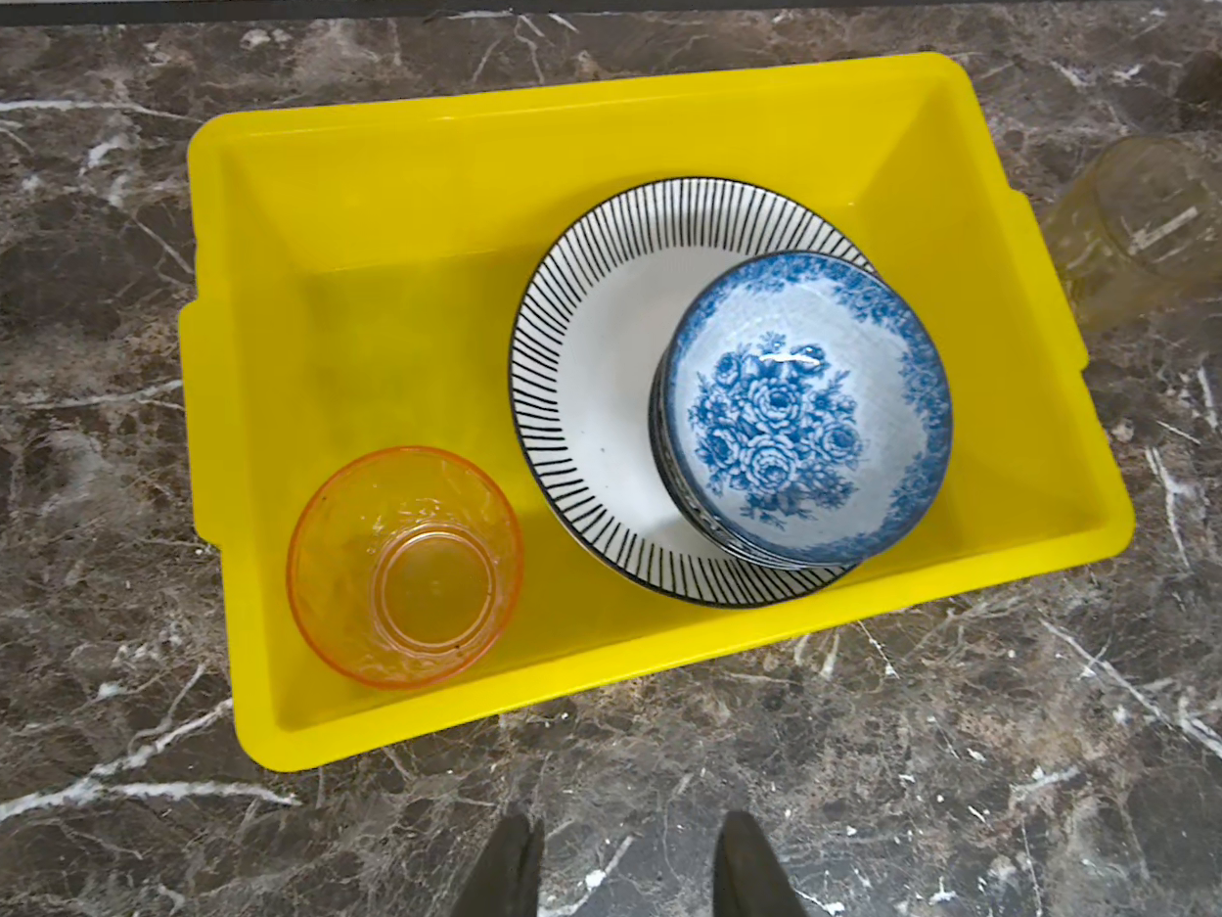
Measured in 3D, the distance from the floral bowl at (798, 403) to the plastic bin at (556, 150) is 16.1 centimetres.
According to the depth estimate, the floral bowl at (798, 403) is 29.8 centimetres from the camera.
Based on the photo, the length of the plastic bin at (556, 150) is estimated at 37.8 centimetres.
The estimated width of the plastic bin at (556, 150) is 24.0 centimetres.
